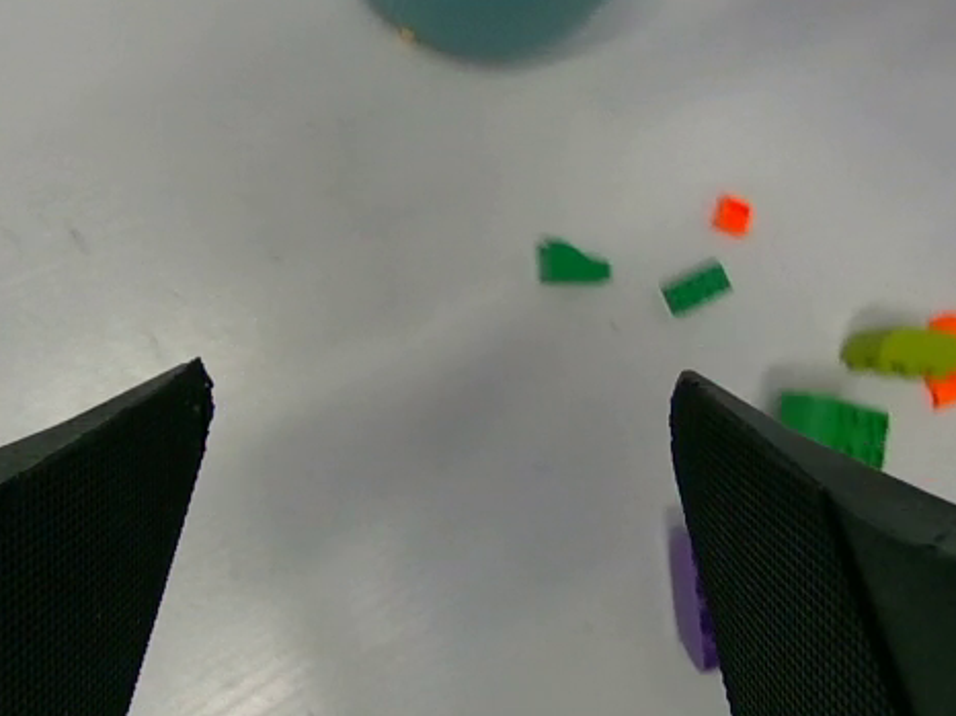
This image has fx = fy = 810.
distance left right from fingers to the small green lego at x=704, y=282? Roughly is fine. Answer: Right: 12 cm.
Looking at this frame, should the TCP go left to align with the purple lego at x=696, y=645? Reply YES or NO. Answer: NO.
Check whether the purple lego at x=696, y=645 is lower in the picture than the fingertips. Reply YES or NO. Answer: YES.
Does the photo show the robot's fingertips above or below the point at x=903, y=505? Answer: Above.
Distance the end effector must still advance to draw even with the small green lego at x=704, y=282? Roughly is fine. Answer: 17 cm.
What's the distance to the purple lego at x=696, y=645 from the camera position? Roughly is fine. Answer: 37 cm.
